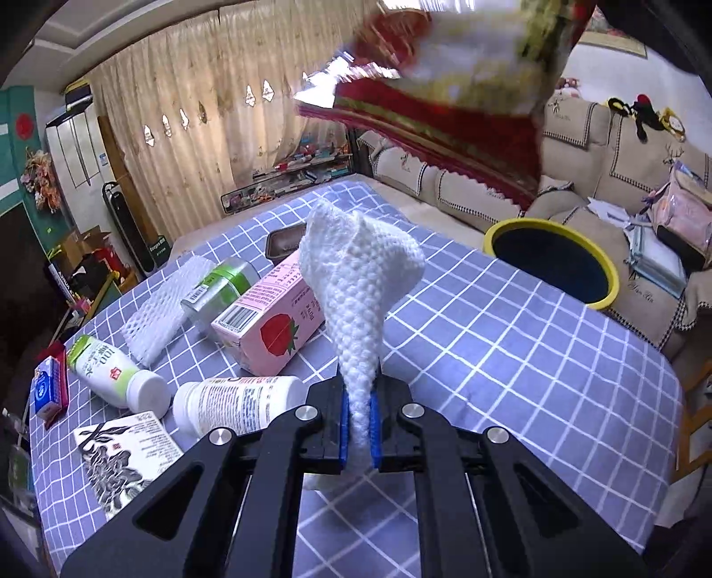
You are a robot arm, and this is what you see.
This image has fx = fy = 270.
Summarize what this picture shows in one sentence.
A black gripper works above a table with a blue-and-white checked cloth, with bottles, a carton and other small items on it, in a living room.
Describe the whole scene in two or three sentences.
A table covered with a blue-and-white checked cloth fills the foreground, with bottles, a pink carton and other small items gathered on its left side and a yellow-rimmed round container toward the far right. Behind it are beige patterned curtains and a light-coloured sofa with bags and other belongings on it. A blurry red, white and gold item hangs into view at the top.
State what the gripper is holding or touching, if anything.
The gripper is holding a white, textured piece of tissue or cloth between its jaws.
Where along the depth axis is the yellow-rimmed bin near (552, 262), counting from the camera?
Looks like 415 millimetres.
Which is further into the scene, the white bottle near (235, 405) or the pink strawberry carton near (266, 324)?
Farther: the pink strawberry carton
